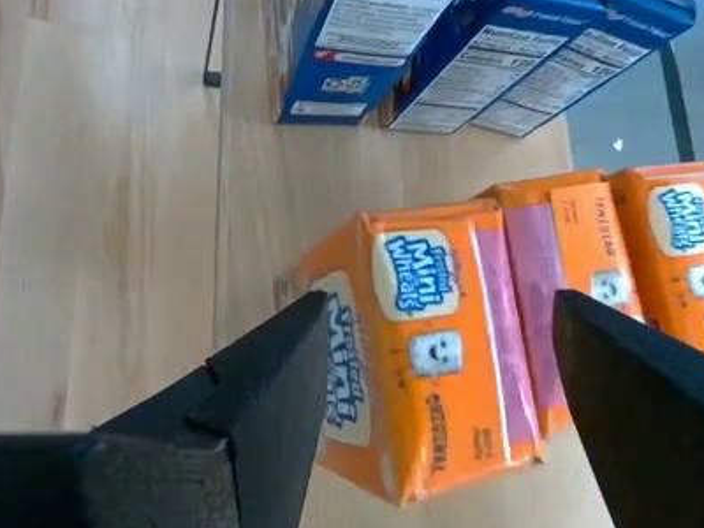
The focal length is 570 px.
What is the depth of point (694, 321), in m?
0.171
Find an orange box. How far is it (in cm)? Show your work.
Pixel: (428, 426)
Edge pixels: (382, 211), (432, 496)
Apparent size = √((432 - 382)² + (496 - 211)²) = 289 px
True size ≈ 6.9 cm
Distance from the camera = focal length · true size / apparent size = 570 · 6.9 / 289 = 13.6 cm
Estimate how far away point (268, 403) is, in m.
0.071
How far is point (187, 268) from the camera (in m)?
0.381
